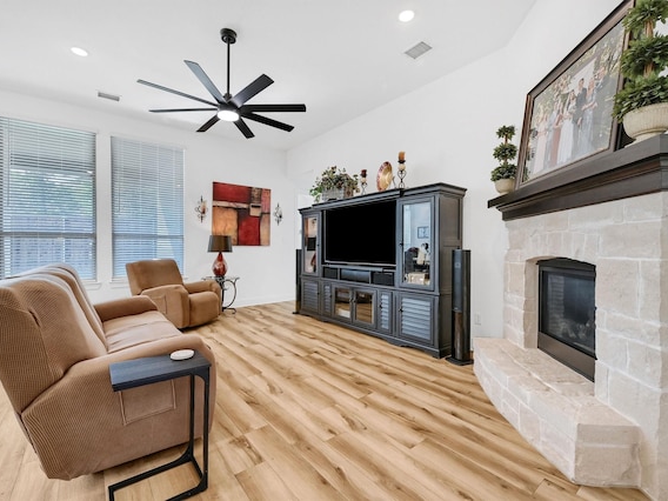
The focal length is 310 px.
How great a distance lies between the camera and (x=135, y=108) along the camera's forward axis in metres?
4.36

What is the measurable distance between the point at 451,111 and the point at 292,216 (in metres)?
3.74

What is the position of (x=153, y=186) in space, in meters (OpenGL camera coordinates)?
(-2.86, 1.01, -4.91)

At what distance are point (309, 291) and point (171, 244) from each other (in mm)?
2419

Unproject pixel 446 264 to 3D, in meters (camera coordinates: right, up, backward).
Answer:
(1.15, -0.14, -3.22)

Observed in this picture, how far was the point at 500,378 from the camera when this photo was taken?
6.81ft

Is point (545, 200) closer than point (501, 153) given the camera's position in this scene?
Yes

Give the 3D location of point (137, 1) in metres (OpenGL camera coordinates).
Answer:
(-1.54, 1.94, -2.42)

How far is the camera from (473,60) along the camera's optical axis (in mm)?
3272

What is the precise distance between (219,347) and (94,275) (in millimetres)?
2513

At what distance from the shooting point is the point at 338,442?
176cm

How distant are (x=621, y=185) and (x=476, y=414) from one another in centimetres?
155

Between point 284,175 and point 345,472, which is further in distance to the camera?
point 284,175

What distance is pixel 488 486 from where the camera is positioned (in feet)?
4.74

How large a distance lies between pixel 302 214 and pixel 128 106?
2819mm

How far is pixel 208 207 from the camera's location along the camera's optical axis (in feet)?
17.8

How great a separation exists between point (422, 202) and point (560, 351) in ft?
5.82

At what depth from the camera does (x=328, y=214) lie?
4.58m

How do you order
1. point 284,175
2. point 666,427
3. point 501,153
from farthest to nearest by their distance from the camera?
point 284,175 → point 501,153 → point 666,427

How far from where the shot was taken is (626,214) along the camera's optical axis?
4.93 feet

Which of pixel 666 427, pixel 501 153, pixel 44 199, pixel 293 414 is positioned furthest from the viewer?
pixel 44 199

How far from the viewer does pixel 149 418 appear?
5.05 feet

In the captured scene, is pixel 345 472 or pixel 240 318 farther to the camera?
pixel 240 318
